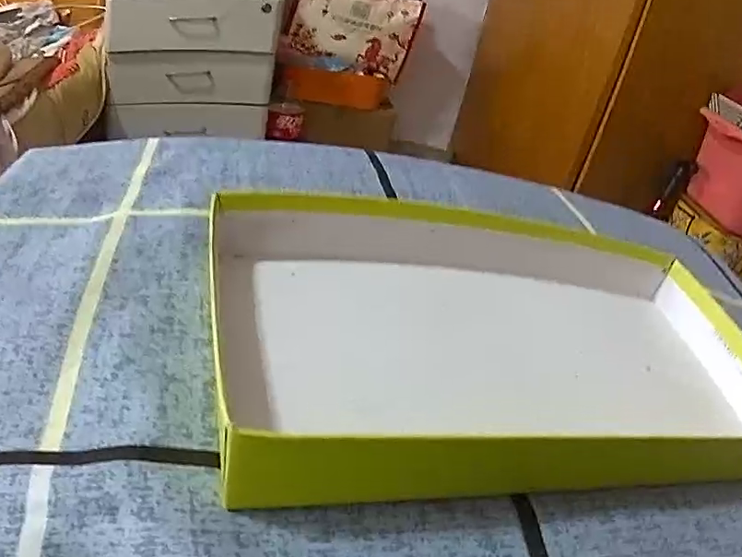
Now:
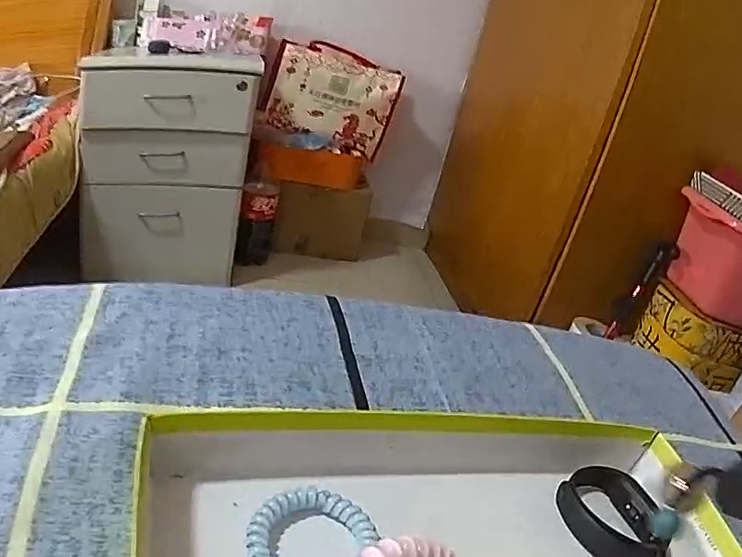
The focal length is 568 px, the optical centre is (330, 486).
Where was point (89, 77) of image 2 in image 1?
[114, 3]
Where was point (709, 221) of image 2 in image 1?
[727, 140]
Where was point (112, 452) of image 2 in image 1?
[178, 240]
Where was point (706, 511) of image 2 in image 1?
[724, 324]
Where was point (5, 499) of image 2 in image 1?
[77, 271]
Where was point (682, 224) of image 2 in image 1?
[701, 142]
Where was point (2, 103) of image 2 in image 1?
[26, 34]
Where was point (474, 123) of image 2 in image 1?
[495, 47]
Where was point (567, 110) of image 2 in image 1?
[586, 31]
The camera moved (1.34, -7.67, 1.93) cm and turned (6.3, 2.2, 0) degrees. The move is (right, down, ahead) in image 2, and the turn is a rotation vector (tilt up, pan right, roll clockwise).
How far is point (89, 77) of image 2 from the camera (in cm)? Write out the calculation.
Same point in image 1: (114, 3)
Lens distortion: too large to triangulate
Depth by eye ≈ 87.1 cm
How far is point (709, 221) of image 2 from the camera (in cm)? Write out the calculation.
Same point in image 1: (727, 140)
Lens distortion: too large to triangulate
Depth by eye ≈ 80.8 cm
